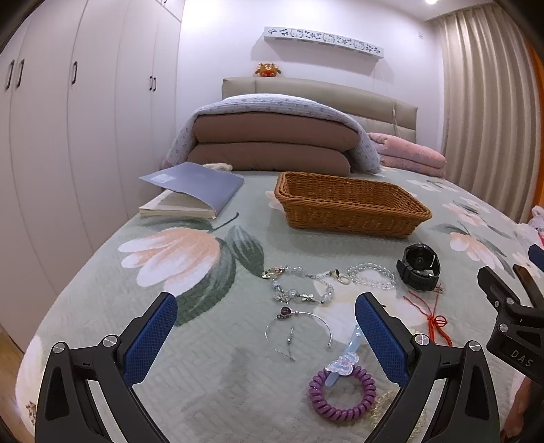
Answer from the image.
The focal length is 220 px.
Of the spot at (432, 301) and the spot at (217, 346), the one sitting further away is the spot at (432, 301).
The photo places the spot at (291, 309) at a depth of eight inches.
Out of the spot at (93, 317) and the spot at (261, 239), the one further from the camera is the spot at (261, 239).
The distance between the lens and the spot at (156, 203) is seventeen inches.
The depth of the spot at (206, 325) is seven inches.
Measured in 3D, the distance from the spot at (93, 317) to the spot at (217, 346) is six inches.
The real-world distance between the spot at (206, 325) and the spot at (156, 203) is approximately thirteen inches.
